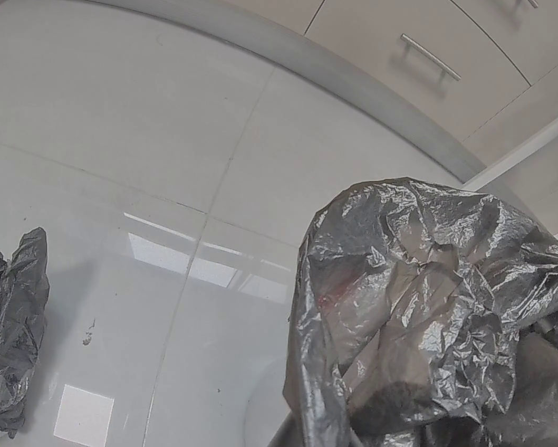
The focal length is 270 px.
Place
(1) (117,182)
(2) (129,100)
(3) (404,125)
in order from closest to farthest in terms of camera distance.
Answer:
(1) (117,182), (2) (129,100), (3) (404,125)

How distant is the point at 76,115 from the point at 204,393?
0.42m

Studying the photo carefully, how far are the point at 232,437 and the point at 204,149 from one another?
0.38 m

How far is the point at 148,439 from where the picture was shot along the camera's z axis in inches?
7.91

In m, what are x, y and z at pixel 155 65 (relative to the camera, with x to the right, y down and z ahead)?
(-0.232, -0.301, 0.468)

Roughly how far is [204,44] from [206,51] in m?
0.04

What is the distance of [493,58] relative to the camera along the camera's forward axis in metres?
0.42

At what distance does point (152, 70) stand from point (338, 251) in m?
0.53

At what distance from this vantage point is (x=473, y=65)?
1.481 feet

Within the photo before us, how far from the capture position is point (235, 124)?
0.46 meters

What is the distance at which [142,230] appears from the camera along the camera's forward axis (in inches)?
12.26

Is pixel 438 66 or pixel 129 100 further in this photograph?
pixel 438 66

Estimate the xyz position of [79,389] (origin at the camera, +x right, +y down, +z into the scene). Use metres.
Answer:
(-0.199, 0.150, 0.202)

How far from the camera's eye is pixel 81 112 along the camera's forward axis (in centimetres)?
35.8

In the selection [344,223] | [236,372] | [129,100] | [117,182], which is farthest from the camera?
[129,100]

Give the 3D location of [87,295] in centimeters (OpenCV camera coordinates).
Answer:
(-20.4, 6.8, 25.1)

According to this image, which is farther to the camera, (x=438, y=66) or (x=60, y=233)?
(x=438, y=66)

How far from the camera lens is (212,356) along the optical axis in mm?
268

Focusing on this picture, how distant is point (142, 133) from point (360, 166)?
0.40 m

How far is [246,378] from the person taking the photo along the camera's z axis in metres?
0.27

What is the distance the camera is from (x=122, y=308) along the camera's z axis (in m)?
0.26

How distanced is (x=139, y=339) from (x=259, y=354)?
132 millimetres

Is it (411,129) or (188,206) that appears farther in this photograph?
(411,129)
